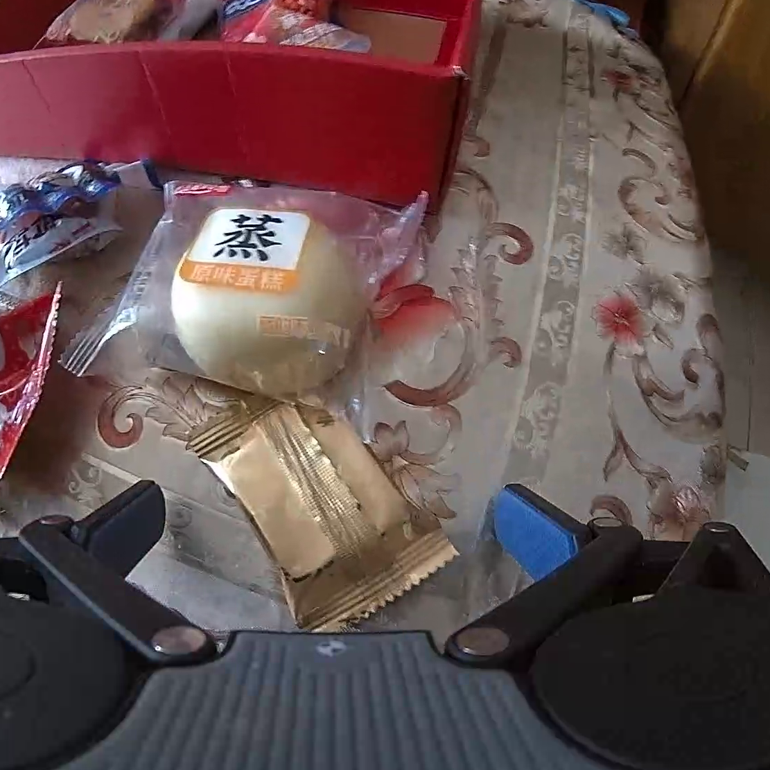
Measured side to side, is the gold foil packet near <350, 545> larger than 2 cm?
Yes.
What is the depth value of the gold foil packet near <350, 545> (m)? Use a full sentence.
The distance between the lens and the gold foil packet near <350, 545> is 0.142 m.
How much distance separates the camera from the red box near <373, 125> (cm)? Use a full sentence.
The estimated depth of the red box near <373, 125> from the camera is 16.4 cm.
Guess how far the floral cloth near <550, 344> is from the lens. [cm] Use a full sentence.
Measured from the camera, the floral cloth near <550, 344> is 17.4 cm away.
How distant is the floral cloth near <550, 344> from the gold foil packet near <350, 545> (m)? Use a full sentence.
Between the gold foil packet near <350, 545> and the floral cloth near <550, 344>, the distance is 0.099 m.
